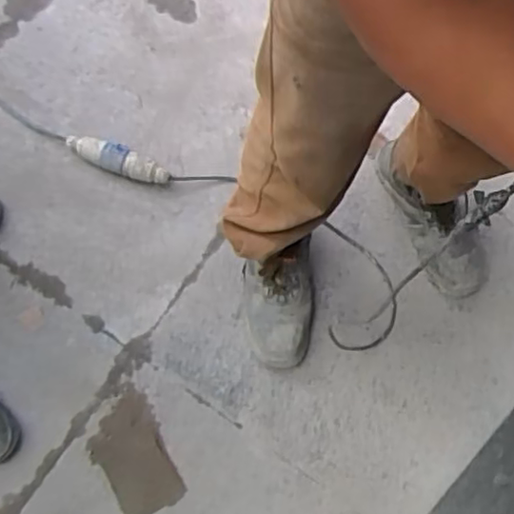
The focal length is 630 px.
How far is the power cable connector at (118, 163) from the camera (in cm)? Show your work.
Endpoints: (65, 140), (171, 177)
True span: about 20.8 cm
Span in the image = sqrt((171 - 65)^2 + (177 - 140)^2) = 112 px
Depth = focal length * true span / span in the image = 630 * 20.8 / 112 = 117.0 cm
